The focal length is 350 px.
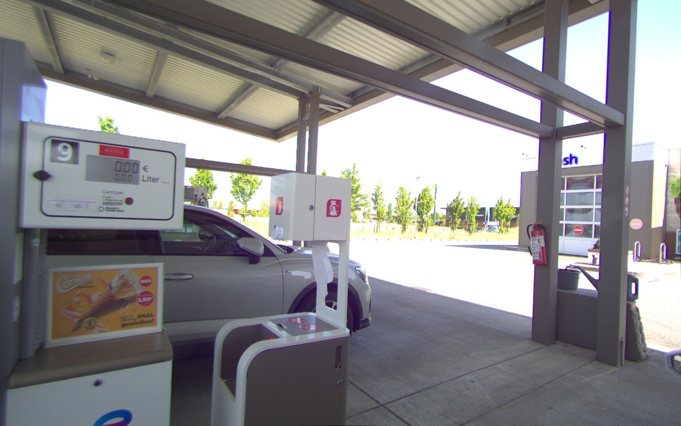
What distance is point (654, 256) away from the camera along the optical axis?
43.7ft

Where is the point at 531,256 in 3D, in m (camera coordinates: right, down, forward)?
(2.27, 0.48, 4.21)

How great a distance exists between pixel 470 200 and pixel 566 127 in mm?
40189

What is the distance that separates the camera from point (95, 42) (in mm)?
1285

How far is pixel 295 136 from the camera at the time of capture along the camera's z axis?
396 inches

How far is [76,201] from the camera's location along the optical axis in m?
1.14

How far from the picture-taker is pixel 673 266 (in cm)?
1065

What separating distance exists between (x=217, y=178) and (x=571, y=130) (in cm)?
2743

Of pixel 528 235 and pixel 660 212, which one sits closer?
pixel 528 235

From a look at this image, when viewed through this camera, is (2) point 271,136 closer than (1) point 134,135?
No

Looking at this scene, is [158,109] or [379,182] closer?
[158,109]

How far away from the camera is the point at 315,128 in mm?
1965

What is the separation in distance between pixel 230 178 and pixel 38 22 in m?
23.7

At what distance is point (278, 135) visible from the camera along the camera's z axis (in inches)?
573

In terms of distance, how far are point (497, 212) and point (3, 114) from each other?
172ft

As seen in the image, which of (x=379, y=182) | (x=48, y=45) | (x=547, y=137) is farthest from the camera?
(x=379, y=182)

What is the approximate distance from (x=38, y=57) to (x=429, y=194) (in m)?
38.7

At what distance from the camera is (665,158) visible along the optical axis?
14.3 metres

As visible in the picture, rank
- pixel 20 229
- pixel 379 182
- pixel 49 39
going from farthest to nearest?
pixel 379 182 > pixel 49 39 > pixel 20 229

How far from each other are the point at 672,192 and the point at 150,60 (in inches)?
749

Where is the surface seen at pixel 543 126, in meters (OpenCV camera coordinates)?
(2.39, -1.01, 4.16)

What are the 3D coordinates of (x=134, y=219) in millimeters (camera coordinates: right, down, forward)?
(-703, 14, 1179)

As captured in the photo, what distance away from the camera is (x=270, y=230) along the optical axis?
6.56ft
